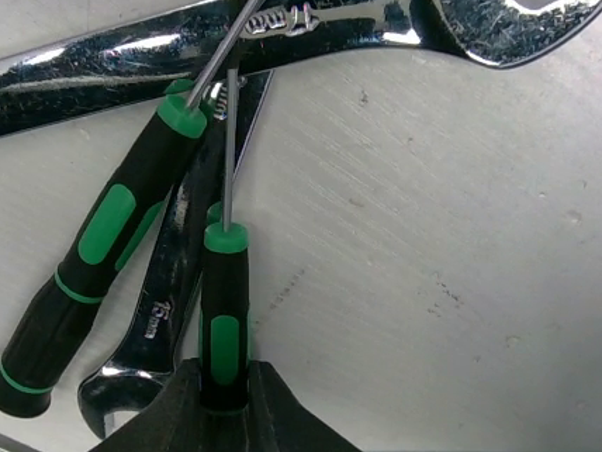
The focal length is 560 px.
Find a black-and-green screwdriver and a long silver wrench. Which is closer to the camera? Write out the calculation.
Black-and-green screwdriver: at (58, 320), depth: about 13.5 cm
Long silver wrench: at (445, 0), depth: about 10.1 cm
Compare the depths: 10.1 < 13.5
Answer: long silver wrench
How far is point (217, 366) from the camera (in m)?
0.138
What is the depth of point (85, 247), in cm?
12.4
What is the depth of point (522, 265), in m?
0.133
